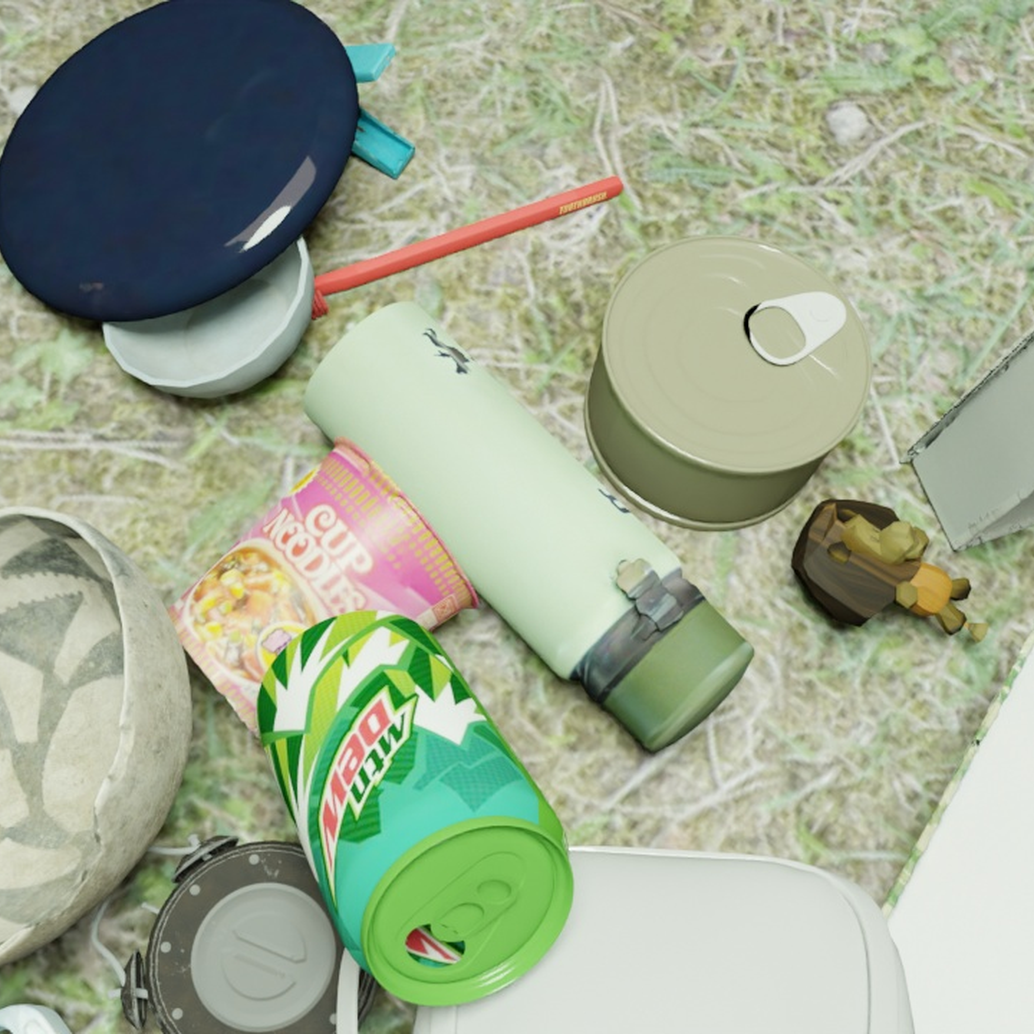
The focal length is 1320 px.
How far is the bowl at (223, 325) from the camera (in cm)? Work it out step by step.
Opposite edges: (115, 360), (314, 274)
Physical span across the line of sight ≈ 10.5 cm
Span in pixels = √((314 - 115)² + (360 - 274)²) = 217 px
Depth = focal length · physical span / span in pixels = 1320 · 10.5 / 217 = 63.9 cm
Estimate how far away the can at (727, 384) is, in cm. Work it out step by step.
Opposite edges: (722, 237), (722, 531)
Physical span across the line of sight ≈ 14.4 cm
Span in pixels = 531 - 237 = 294 px
Depth = focal length · physical span / span in pixels = 1320 · 14.4 / 294 = 64.7 cm
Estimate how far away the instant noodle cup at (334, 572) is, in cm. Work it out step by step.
Opposite edges: (209, 681), (419, 512)
Physical span across the line of sight ≈ 11.6 cm
Span in pixels = √((419 - 209)² + (681 - 512)²) = 270 px
Depth = focal length · physical span / span in pixels = 1320 · 11.6 / 270 = 56.7 cm
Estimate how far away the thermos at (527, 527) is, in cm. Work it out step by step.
Opposite edges: (339, 339), (712, 712)
Physical span across the line of sight ≈ 23.8 cm
Span in pixels = √((712 - 339)² + (712 - 339)²) = 528 px
Depth = focal length · physical span / span in pixels = 1320 · 23.8 / 528 = 59.5 cm
